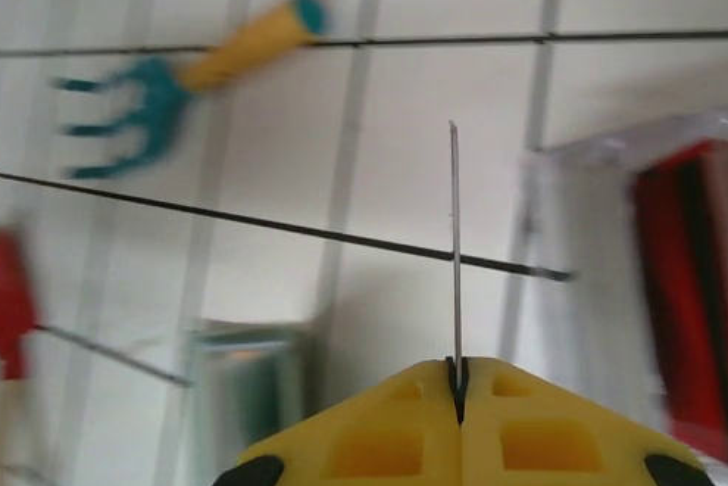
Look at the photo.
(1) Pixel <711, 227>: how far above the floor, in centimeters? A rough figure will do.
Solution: 6 centimetres
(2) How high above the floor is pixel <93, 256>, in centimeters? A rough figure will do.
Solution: 0 centimetres
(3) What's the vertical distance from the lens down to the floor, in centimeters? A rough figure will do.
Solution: 23 centimetres
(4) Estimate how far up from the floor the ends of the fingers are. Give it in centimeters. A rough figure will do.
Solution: 15 centimetres
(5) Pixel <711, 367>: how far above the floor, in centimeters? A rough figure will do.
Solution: 5 centimetres
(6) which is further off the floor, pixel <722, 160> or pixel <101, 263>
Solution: Pixel <722, 160>
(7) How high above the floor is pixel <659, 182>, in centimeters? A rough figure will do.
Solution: 5 centimetres
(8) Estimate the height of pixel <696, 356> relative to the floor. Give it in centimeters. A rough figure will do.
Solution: 5 centimetres
